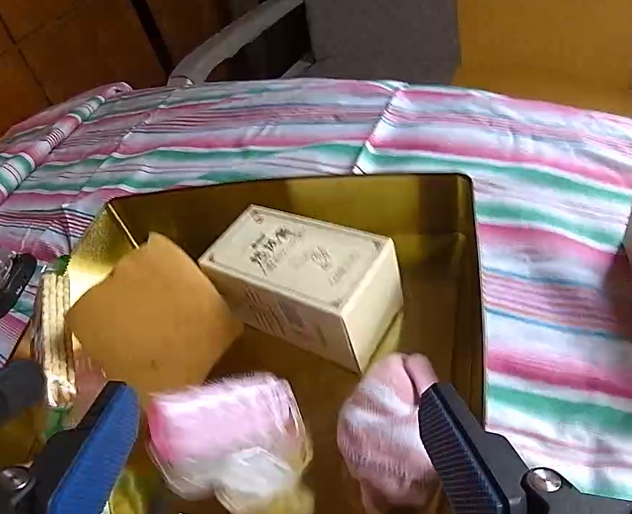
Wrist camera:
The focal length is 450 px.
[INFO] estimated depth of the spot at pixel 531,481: 71 mm
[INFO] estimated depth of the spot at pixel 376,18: 894 mm
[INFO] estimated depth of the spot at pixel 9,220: 494 mm
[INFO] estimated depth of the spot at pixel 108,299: 209 mm
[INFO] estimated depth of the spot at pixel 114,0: 1004 mm
